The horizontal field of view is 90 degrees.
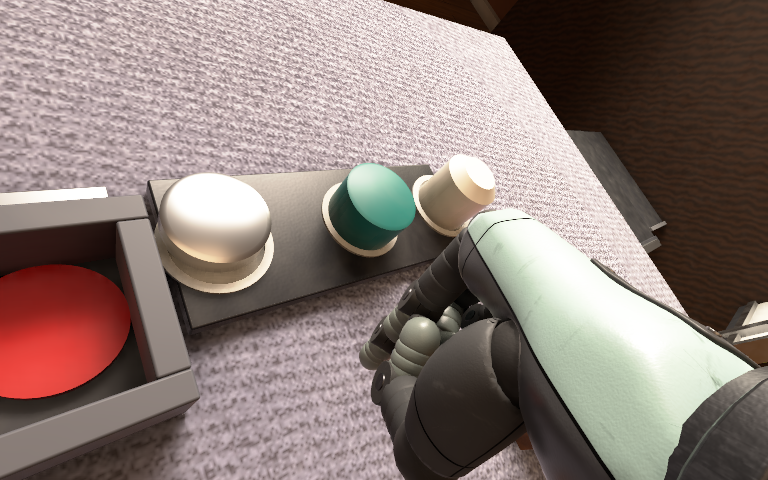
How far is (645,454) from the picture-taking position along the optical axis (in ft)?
0.196

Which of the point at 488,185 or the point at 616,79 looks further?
the point at 616,79

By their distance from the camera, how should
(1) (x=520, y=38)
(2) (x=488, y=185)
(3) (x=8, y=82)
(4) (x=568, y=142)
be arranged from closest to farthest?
(3) (x=8, y=82) → (2) (x=488, y=185) → (4) (x=568, y=142) → (1) (x=520, y=38)

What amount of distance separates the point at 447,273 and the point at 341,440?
254 millimetres

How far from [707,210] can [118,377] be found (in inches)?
94.37

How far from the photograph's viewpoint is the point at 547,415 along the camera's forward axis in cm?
7.4

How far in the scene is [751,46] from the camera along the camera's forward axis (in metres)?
1.665

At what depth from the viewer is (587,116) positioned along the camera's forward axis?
2.206 m

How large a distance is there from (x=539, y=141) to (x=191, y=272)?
2.536 ft

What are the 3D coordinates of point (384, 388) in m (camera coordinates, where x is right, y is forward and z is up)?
(0.000, 0.144, -0.056)

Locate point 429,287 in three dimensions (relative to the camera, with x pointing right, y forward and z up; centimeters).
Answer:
(1.8, 15.4, -1.9)

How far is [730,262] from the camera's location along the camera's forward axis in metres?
1.836

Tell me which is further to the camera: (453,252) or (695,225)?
(695,225)

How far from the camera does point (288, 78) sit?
1.688 ft

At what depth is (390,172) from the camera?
42.5 centimetres

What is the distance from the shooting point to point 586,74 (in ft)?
7.133

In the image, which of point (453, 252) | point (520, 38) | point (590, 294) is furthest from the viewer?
point (520, 38)

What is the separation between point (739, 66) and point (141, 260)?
2400 millimetres

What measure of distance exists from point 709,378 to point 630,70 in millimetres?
2486

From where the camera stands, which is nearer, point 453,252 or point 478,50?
point 453,252

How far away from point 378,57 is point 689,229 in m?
2.029

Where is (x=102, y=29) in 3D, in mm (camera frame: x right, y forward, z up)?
(-294, 400, 220)

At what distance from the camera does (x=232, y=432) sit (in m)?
0.295
